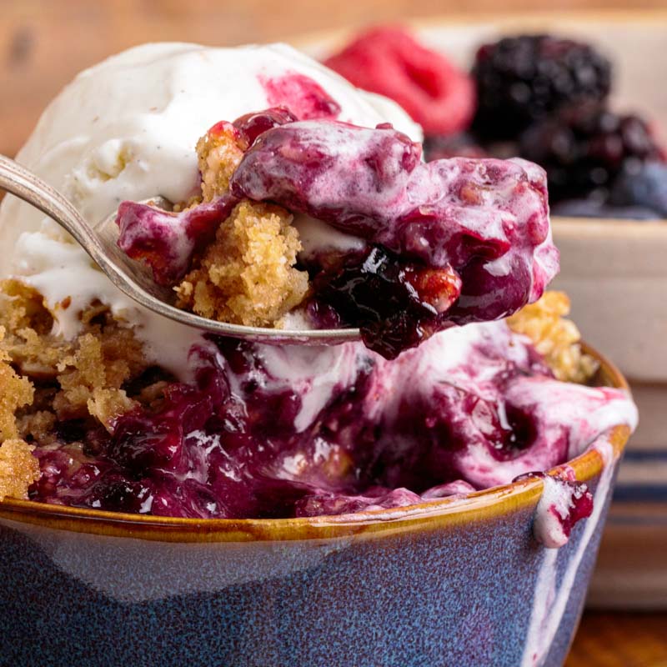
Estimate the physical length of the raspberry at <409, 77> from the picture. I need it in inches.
Physically, the raspberry at <409, 77> is about 0.8 in in length.
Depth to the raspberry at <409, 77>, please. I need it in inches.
From the viewpoint of this photo, the raspberry at <409, 77> is 10.1 in away.
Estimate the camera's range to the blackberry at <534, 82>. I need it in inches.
From the lens, the blackberry at <534, 82> is about 10.6 in away.
